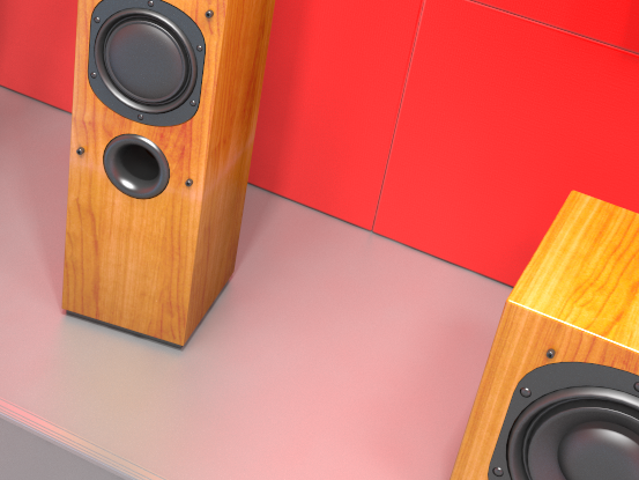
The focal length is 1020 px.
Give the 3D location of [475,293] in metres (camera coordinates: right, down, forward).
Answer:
(0.29, 0.10, 1.88)

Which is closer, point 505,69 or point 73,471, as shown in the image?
point 73,471

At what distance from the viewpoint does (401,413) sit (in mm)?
1562

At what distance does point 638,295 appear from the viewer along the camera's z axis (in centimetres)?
127

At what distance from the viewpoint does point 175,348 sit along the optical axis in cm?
160

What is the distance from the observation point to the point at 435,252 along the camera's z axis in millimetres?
1954

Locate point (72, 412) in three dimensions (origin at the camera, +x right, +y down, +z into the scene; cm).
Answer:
(-34, 24, 145)

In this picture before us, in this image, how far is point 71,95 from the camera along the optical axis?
218 cm

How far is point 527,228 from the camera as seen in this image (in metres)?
1.85

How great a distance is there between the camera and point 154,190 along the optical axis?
146 cm

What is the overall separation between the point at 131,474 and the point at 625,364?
652 mm

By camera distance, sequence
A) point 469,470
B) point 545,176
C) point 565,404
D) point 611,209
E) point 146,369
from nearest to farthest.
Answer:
point 565,404 < point 469,470 < point 611,209 < point 146,369 < point 545,176

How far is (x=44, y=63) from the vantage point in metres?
2.18

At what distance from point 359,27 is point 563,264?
705mm

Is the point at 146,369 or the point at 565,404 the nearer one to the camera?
the point at 565,404

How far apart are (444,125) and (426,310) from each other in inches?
13.1

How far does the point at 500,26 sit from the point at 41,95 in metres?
1.04

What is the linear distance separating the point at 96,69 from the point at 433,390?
0.71 metres

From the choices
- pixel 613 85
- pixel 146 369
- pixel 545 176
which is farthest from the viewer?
pixel 545 176

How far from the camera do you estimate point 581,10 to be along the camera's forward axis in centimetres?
164

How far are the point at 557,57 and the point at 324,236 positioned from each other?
1.83 feet

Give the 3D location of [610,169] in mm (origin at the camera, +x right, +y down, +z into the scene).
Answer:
(499, -121, 1731)

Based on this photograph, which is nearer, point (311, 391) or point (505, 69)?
point (311, 391)
